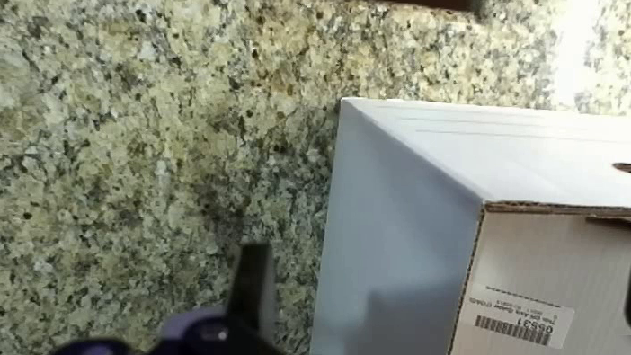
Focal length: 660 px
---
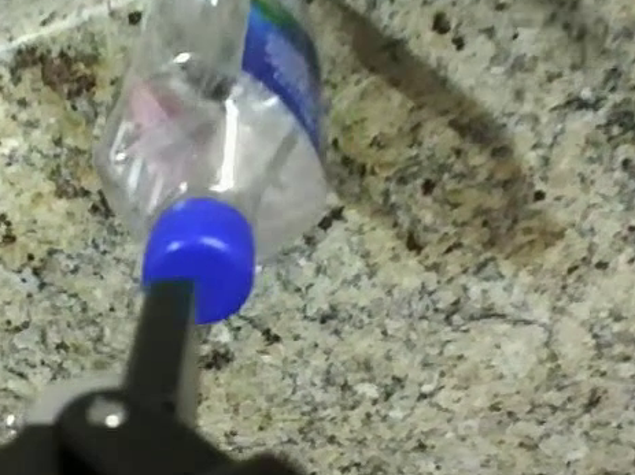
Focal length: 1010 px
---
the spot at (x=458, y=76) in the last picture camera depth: 0.432 m
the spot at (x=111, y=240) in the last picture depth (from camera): 0.471 m
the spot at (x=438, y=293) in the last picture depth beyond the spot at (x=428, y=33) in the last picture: 0.073 m
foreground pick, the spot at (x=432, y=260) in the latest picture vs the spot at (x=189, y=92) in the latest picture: The spot at (x=189, y=92) in the latest picture
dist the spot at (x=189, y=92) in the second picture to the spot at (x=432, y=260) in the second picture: 0.214 m
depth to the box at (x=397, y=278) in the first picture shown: 0.353 m
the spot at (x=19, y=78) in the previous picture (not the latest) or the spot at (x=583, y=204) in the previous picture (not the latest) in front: The spot at (x=583, y=204) in the previous picture (not the latest)
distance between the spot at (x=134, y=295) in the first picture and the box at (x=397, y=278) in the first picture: 0.244 m
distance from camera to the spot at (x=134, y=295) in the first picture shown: 0.509 m
